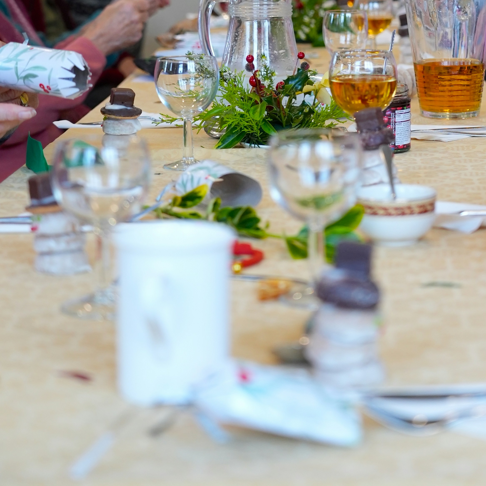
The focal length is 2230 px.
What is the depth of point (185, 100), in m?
2.87
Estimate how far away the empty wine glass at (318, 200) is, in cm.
242.8
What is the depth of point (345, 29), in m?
3.54
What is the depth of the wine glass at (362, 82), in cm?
294.7
